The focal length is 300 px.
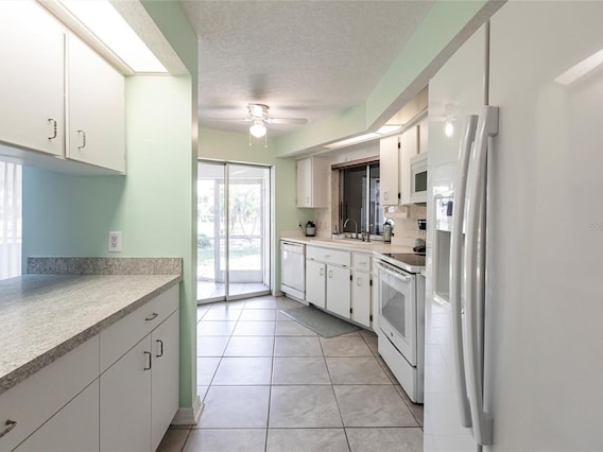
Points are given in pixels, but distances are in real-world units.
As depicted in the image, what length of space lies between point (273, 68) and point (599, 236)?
2.46 meters

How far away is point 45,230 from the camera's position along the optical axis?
1.72 metres

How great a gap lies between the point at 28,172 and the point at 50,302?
1073 millimetres

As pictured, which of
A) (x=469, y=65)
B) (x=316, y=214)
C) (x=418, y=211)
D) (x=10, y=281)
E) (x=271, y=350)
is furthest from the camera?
(x=316, y=214)

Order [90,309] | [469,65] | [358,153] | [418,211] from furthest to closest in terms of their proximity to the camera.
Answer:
[358,153], [418,211], [90,309], [469,65]

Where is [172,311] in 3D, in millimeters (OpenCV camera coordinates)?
(-732, 484, 1662)

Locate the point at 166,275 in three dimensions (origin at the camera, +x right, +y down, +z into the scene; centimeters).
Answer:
(-80, 29, 173)

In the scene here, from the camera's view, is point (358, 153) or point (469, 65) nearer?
point (469, 65)

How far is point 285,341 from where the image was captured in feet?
10.1

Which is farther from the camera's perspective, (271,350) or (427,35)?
(271,350)

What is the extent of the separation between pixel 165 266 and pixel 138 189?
19.4 inches

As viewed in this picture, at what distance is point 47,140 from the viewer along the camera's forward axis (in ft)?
3.78

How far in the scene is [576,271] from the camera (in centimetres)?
54

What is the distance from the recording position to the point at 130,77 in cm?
175

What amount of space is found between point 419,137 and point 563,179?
8.15 feet

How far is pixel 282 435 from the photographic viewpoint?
5.78 feet

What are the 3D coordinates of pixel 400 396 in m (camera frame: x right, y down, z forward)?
(0.71, 1.23, 2.19)

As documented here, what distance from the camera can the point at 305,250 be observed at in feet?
13.8

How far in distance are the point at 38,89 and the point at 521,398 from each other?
1784 mm

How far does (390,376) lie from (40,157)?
8.76ft

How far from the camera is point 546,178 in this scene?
0.61m

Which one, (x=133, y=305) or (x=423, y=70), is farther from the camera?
(x=423, y=70)

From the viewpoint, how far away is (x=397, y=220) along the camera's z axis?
11.9 ft
